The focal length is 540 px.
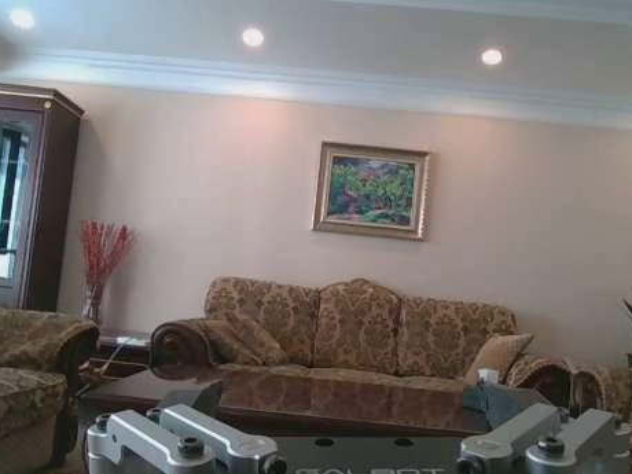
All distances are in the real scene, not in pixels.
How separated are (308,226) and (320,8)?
4.699 feet

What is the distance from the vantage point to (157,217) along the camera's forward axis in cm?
393.9

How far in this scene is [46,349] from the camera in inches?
90.07

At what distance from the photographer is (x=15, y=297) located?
3.504 metres

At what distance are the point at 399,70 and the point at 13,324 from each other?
9.504 feet

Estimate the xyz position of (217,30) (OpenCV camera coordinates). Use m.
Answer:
(-0.636, -1.335, 3.570)

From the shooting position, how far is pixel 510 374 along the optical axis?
280.5cm

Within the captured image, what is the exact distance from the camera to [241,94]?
4033 mm

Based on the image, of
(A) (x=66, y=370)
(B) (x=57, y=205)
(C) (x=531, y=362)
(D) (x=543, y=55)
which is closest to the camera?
(A) (x=66, y=370)

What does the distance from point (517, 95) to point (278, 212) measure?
1925 millimetres

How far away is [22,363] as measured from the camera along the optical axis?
2.267 metres

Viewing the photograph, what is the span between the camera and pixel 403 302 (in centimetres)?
354.7

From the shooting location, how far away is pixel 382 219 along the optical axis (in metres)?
3.865

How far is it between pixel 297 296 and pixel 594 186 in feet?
7.406

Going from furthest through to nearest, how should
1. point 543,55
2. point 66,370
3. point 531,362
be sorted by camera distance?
1. point 543,55
2. point 531,362
3. point 66,370

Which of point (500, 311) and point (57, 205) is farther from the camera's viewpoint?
point (57, 205)

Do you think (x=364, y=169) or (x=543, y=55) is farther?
(x=364, y=169)

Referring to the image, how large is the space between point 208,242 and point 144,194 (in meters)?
0.591

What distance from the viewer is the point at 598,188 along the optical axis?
3.811 metres

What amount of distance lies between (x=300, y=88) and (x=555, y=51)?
1729mm

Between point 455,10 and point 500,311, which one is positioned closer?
point 455,10

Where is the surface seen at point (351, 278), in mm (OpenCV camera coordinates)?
(250, 297, 3824)

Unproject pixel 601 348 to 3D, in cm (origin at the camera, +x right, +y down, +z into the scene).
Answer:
(197.4, 77.1, 362.9)
